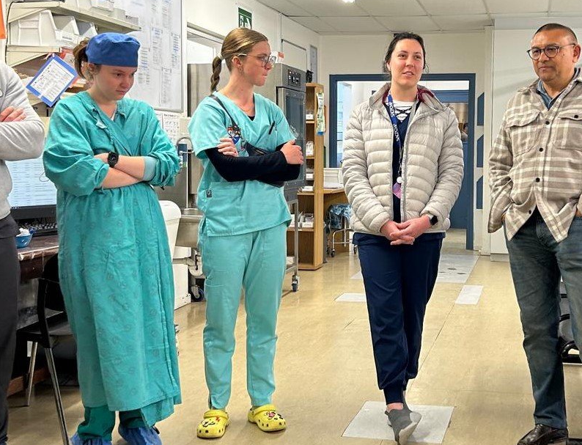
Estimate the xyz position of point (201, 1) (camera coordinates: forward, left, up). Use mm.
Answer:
(7122, 729, 1794)

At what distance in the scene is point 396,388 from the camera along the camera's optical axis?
3.29 m

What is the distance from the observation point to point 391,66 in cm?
331

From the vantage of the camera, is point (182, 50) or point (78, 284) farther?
point (182, 50)

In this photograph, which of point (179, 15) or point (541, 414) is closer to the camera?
point (541, 414)

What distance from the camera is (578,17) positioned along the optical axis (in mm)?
9465

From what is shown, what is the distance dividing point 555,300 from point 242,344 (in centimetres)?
228

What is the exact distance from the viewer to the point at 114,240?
2917mm

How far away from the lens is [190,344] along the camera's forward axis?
4.94m

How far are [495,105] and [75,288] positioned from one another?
749 centimetres

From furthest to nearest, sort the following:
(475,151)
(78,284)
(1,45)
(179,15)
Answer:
(475,151), (179,15), (1,45), (78,284)

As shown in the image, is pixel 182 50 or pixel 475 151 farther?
pixel 475 151

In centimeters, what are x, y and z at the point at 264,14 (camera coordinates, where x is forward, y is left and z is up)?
(884, 26, 209)

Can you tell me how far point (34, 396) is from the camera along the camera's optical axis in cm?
393

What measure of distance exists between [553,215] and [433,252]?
48 cm

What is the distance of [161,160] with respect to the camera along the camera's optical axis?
3.03 m

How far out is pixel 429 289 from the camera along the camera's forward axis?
3297 millimetres

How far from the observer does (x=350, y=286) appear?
7390 mm

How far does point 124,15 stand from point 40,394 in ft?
7.76

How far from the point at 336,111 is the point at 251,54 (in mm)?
7948

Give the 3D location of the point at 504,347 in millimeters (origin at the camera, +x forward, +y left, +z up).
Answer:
(4966, -1202, -702)

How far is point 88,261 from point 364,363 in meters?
2.01

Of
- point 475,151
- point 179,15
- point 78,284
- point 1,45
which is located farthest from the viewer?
point 475,151
